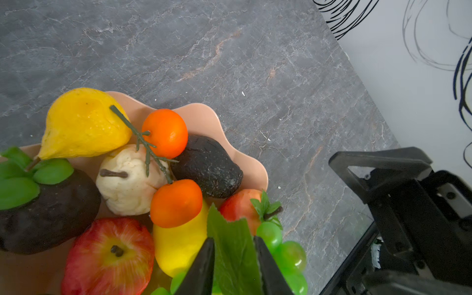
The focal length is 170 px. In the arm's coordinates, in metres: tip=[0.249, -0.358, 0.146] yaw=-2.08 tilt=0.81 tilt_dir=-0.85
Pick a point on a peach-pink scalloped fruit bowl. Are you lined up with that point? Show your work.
Peach-pink scalloped fruit bowl: pixel (40, 275)
Spot straight below the gripper: (233, 245)
Error right in the picture ≈ -0.136 m
Error up in the picture ≈ -0.032 m
Picture right, in the arm's axes = (cos(yaw), sin(yaw)) = (cos(-2.08), sin(-2.08)) = (-0.487, -0.873)
Picture up, in the arm's axes = (-sin(yaw), cos(yaw)) = (0.873, -0.487)
Move = error right × picture right + error up × picture up = -0.136 × (-0.487, -0.873) + (-0.032) × (0.873, -0.487) = (0.038, 0.134) m
New position = tip + move = (0.249, -0.358) + (0.038, 0.134) = (0.287, -0.224) m
Distance to move = √(0.038² + 0.134²) = 0.139 m
Lined up (within 0.02 m)? 0.139 ≥ 0.02, so no
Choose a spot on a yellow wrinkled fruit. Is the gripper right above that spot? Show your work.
Yellow wrinkled fruit: pixel (86, 130)
Spot straight below the gripper: (233, 245)
Error right in the picture ≈ -0.100 m
Error up in the picture ≈ 0.071 m
Picture right, in the arm's axes = (cos(yaw), sin(yaw)) = (cos(-2.08), sin(-2.08)) = (-0.487, -0.873)
Picture up, in the arm's axes = (-sin(yaw), cos(yaw)) = (0.873, -0.487)
Move = error right × picture right + error up × picture up = -0.100 × (-0.487, -0.873) + 0.071 × (0.873, -0.487) = (0.111, 0.053) m
New position = tip + move = (0.249, -0.358) + (0.111, 0.053) = (0.360, -0.305) m
Distance to move = √(0.111² + 0.053²) = 0.123 m
Lined up (within 0.02 m)? 0.123 ≥ 0.02, so no
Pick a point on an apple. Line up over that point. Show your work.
Apple: pixel (110, 258)
Spot straight below the gripper: (233, 245)
Error right in the picture ≈ -0.077 m
Error up in the picture ≈ -0.016 m
Picture right, in the arm's axes = (cos(yaw), sin(yaw)) = (cos(-2.08), sin(-2.08)) = (-0.487, -0.873)
Picture up, in the arm's axes = (-sin(yaw), cos(yaw)) = (0.873, -0.487)
Move = error right × picture right + error up × picture up = -0.077 × (-0.487, -0.873) + (-0.016) × (0.873, -0.487) = (0.024, 0.075) m
New position = tip + move = (0.249, -0.358) + (0.024, 0.075) = (0.273, -0.283) m
Distance to move = √(0.024² + 0.075²) = 0.079 m
Lined up already (within 0.02 m)? 0.079 ≥ 0.02, so no
